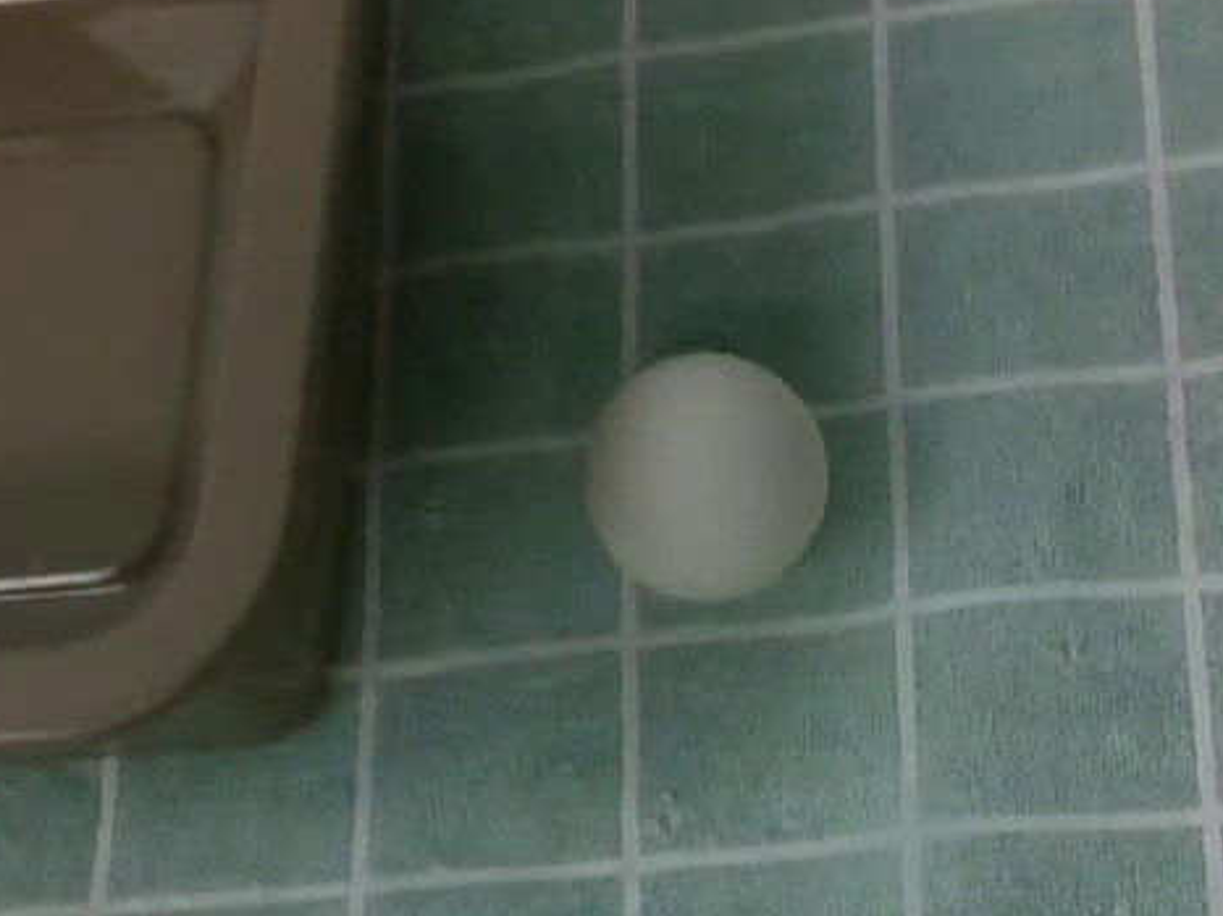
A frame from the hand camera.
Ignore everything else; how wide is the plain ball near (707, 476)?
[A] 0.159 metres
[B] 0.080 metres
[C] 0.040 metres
C
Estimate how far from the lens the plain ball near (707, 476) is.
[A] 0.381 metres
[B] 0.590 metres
A
